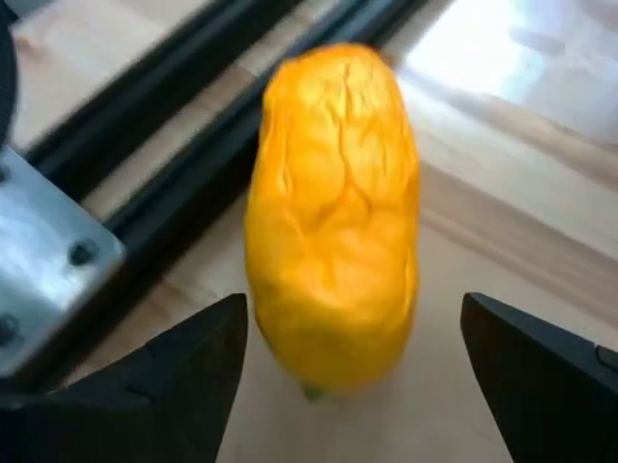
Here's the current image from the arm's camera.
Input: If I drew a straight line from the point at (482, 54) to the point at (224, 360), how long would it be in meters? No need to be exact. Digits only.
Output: 0.17
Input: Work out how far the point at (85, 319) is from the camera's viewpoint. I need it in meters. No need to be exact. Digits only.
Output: 0.13
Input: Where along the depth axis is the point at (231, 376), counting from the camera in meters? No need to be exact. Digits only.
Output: 0.09
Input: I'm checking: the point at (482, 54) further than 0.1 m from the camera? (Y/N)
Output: Y
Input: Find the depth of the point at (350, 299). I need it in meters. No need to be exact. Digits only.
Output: 0.09
